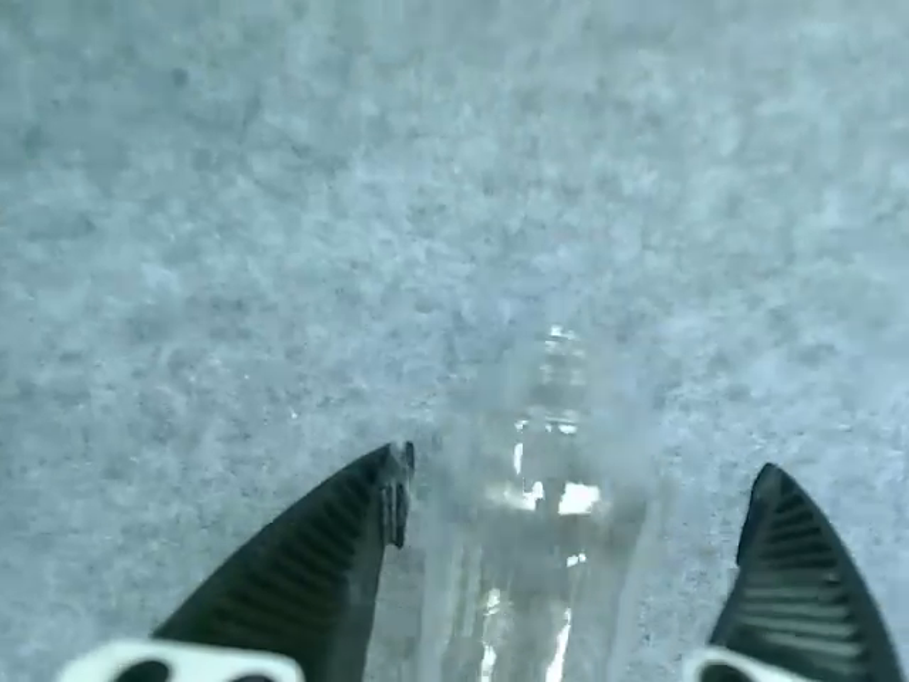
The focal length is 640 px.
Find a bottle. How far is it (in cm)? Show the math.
Position in the image: (544, 515)
Opposite edges: (430, 500), (662, 514)
Size in the image = sqrt((662 - 430)^2 + (514 - 500)^2) = 232 px
Physical size: about 5.3 cm
Distance from the camera = focal length * physical size / size in the image = 640 * 5.3 / 232 = 14.6 cm
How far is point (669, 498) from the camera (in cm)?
14.6
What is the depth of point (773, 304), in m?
0.129
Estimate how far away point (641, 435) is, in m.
0.140
